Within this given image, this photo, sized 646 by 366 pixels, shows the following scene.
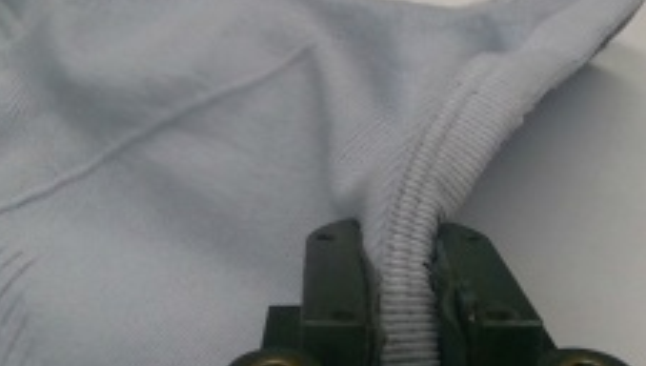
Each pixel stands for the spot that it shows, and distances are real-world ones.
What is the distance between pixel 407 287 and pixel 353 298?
0.015m

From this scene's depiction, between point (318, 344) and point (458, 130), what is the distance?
0.228ft

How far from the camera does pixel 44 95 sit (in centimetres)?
21.0

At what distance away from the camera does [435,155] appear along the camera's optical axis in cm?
12.5

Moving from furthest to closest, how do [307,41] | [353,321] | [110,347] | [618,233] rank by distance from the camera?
1. [307,41]
2. [618,233]
3. [110,347]
4. [353,321]

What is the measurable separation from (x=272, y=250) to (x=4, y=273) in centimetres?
7.5

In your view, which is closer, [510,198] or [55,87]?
[510,198]

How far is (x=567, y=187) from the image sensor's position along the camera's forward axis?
0.188m

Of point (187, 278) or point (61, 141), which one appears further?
point (61, 141)

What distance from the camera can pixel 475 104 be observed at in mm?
137

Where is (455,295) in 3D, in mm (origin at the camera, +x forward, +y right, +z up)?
(84, 18, -16)

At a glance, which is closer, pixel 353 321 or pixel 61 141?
pixel 353 321

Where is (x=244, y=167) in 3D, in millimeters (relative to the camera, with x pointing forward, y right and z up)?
(176, -22, 4)

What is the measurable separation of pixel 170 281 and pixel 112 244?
2.2cm

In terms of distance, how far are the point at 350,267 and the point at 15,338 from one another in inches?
4.36

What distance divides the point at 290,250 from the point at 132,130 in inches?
2.64

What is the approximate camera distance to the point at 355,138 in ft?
0.552

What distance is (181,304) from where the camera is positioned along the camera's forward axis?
0.528 ft

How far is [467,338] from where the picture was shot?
0.076 meters

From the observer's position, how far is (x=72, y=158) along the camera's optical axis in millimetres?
194

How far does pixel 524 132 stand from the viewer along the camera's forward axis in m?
0.204

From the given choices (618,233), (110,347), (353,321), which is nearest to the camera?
(353,321)

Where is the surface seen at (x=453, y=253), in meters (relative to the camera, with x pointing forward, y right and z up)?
(0.094, 0.020, -0.011)
